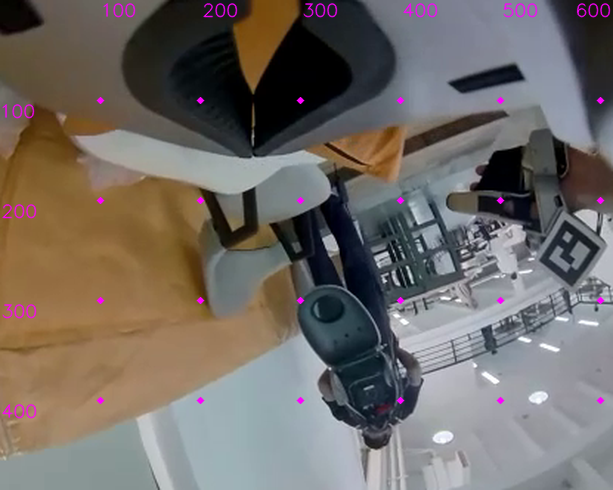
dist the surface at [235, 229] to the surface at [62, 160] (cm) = 52.9
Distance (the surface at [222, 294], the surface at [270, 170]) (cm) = 47.1
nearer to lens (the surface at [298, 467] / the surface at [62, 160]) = surface at [62, 160]
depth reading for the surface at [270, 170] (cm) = 45.7
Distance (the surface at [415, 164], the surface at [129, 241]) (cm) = 165.8
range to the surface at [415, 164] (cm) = 146.3
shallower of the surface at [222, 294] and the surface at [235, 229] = surface at [235, 229]
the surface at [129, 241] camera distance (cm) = 51.2
